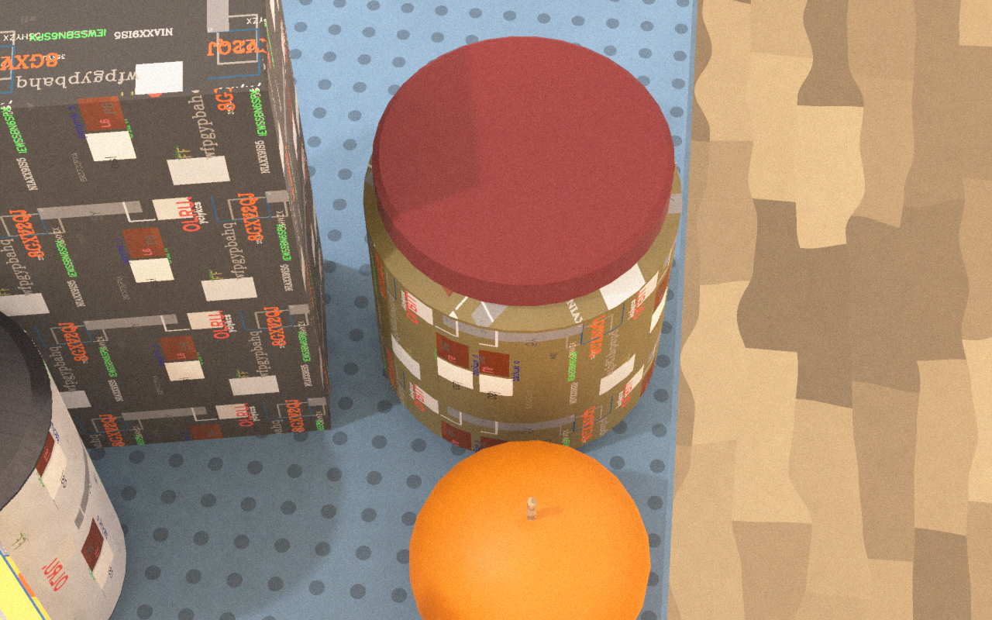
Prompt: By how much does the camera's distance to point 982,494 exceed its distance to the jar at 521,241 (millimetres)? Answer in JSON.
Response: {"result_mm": 947}

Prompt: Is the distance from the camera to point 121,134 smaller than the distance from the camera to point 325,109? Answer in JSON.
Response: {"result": true}

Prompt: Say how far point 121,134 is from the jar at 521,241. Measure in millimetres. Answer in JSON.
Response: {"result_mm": 110}

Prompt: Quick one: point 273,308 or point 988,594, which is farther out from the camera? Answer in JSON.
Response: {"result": "point 988,594"}

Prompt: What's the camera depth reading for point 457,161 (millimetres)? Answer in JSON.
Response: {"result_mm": 471}

